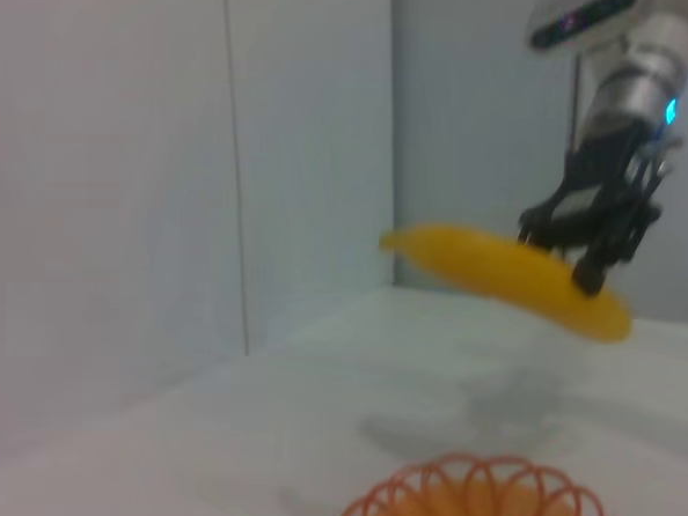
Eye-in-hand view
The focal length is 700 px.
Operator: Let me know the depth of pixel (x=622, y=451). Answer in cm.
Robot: I'd say 59 cm.
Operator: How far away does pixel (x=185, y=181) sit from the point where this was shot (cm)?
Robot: 72 cm, roughly.
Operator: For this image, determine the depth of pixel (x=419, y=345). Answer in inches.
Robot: I'd say 34 in.
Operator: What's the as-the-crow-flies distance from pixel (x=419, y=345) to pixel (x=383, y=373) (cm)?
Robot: roughly 10 cm
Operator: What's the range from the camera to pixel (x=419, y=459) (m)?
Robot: Pixel (x=419, y=459) sits about 0.58 m away.
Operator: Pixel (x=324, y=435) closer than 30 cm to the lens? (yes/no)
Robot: no
